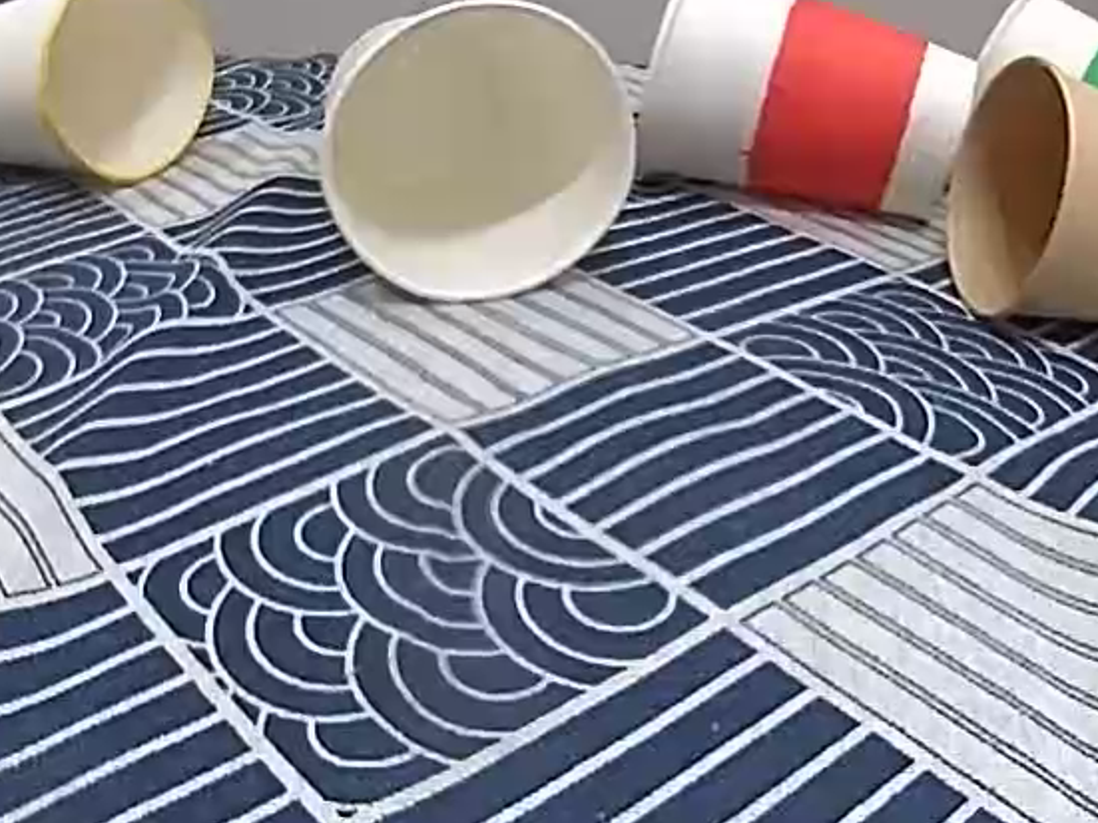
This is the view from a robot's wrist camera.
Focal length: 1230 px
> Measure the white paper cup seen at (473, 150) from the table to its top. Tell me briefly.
The white paper cup seen at (473, 150) stands 2.5in high.
